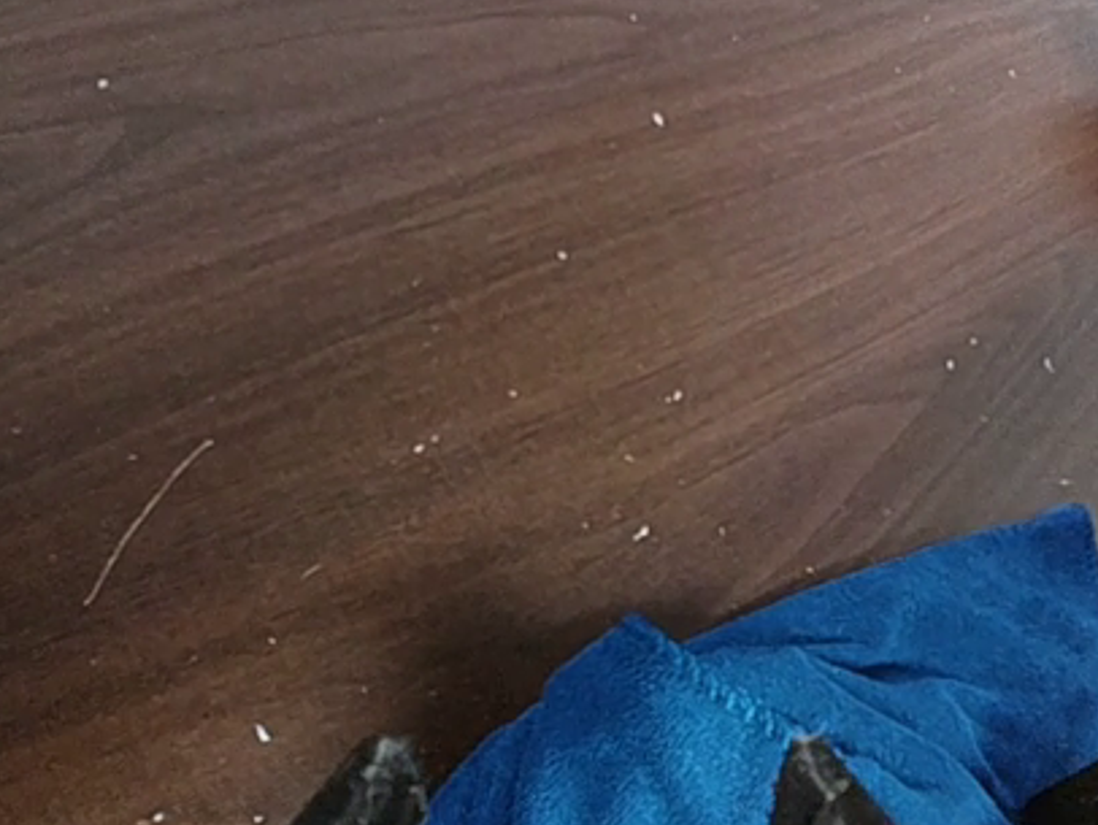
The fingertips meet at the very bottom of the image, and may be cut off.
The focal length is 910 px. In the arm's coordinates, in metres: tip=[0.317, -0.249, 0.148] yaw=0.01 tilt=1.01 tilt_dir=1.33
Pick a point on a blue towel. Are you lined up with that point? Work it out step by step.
Blue towel: at (958, 666)
Going straight down, the gripper lands at: (387, 786)
Error right in the picture ≈ 0.172 m
Error up in the picture ≈ 0.034 m
Picture right, in the arm's axes = (cos(yaw), sin(yaw)) = (cos(0.01), sin(0.01)) = (1.000, 0.010)
Picture up, in the arm's axes = (-sin(yaw), cos(yaw)) = (-0.010, 1.000)
Move = error right × picture right + error up × picture up = 0.172 × (1.000, 0.010) + 0.034 × (-0.010, 1.000) = (0.172, 0.036) m
New position = tip + move = (0.317, -0.249) + (0.172, 0.036) = (0.489, -0.213) m
Distance to move = √(0.172² + 0.036²) = 0.176 m
Lined up (within 0.02 m)? 0.176 ≥ 0.02, so no
